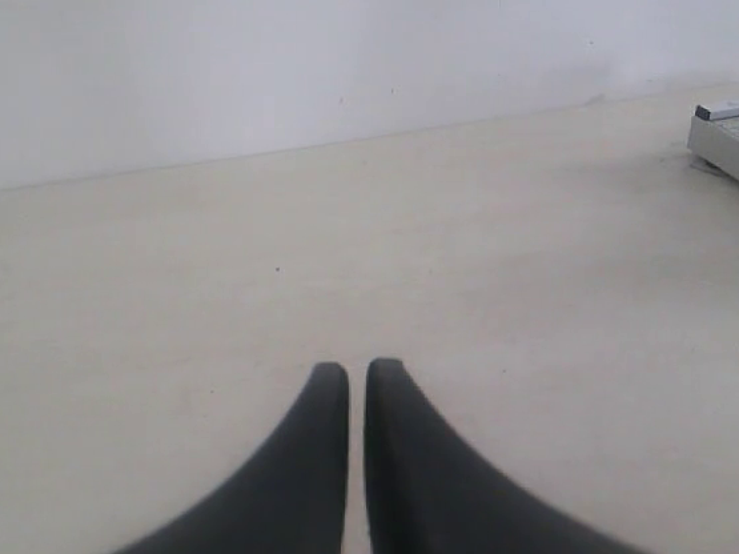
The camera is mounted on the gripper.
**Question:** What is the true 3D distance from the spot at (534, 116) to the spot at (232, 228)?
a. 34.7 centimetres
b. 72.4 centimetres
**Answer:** a. 34.7 centimetres

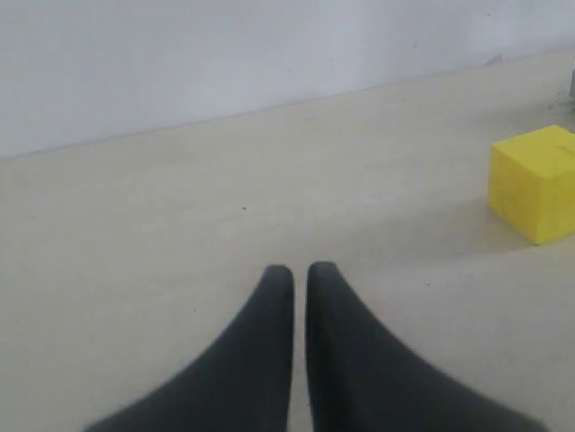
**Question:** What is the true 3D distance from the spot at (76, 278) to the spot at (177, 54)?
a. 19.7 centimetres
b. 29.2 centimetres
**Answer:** b. 29.2 centimetres

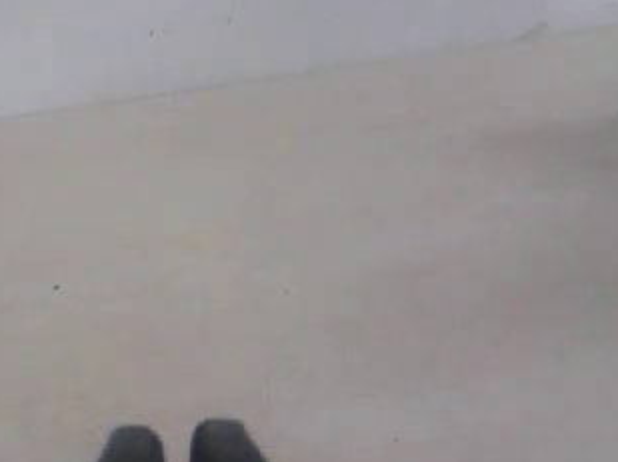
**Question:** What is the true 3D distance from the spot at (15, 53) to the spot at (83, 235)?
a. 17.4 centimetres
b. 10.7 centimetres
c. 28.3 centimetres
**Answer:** a. 17.4 centimetres

